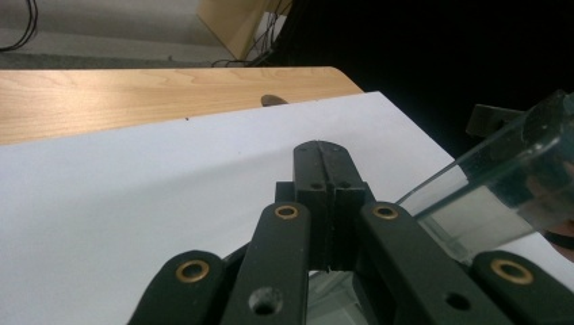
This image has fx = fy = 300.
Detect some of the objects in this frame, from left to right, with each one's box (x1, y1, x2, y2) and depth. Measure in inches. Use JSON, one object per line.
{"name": "white paper sheet", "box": [0, 92, 452, 325], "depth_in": 6.7}
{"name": "black cable", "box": [0, 0, 38, 53], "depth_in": 47.9}

